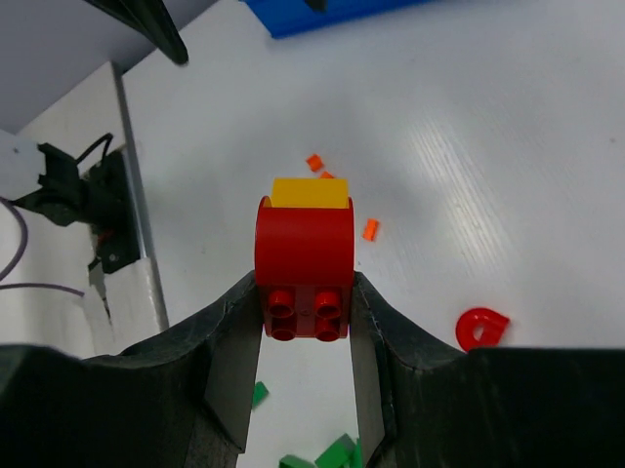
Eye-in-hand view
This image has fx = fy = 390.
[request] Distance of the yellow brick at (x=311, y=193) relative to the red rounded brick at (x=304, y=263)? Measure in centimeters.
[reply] 4 centimeters
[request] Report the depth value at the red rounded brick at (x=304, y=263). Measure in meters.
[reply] 0.12 meters
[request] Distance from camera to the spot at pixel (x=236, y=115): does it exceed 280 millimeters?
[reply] yes
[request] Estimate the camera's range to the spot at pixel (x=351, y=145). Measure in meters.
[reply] 0.47 meters
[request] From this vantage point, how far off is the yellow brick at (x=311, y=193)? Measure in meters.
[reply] 0.15 meters
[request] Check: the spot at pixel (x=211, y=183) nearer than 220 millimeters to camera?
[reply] no
